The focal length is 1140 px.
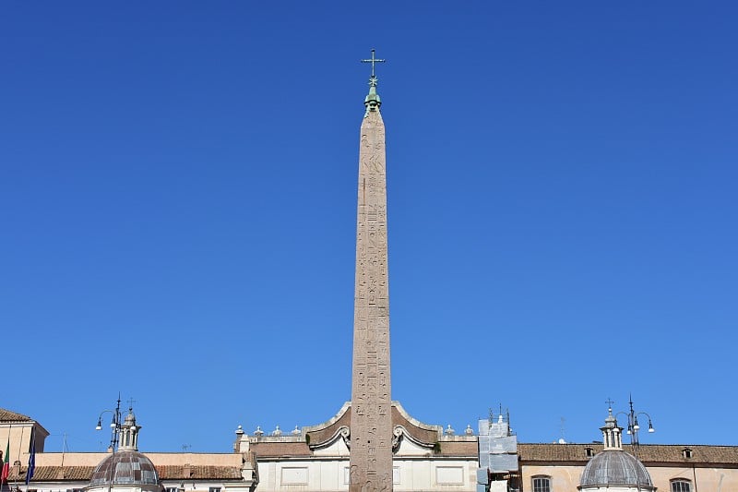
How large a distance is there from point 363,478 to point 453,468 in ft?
98.2

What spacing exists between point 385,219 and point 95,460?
32330 millimetres

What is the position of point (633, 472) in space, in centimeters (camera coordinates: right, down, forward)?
(1081, 925, 4678)

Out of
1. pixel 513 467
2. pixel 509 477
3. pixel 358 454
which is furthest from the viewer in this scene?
pixel 509 477

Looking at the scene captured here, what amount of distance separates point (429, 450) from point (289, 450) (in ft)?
20.3

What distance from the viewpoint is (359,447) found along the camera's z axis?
21.0 m

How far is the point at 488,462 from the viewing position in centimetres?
3372

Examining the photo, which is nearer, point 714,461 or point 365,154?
point 365,154

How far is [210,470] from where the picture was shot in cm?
4988

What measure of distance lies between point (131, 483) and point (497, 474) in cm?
1659

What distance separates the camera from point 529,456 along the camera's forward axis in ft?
170

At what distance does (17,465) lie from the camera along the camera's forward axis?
1956 inches

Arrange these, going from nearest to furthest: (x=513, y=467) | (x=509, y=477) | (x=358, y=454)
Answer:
(x=358, y=454), (x=513, y=467), (x=509, y=477)

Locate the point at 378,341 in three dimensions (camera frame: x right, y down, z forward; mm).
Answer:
(182, 1785, 21484)

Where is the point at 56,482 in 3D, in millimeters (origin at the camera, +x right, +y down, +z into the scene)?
(-13396, 10131, 49062)

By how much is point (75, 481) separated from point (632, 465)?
77.4 ft

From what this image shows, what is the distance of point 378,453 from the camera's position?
2092 cm

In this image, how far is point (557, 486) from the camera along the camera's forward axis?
51.4m

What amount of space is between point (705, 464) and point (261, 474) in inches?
785

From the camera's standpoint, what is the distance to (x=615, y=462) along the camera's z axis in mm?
47094

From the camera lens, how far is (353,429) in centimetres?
2120
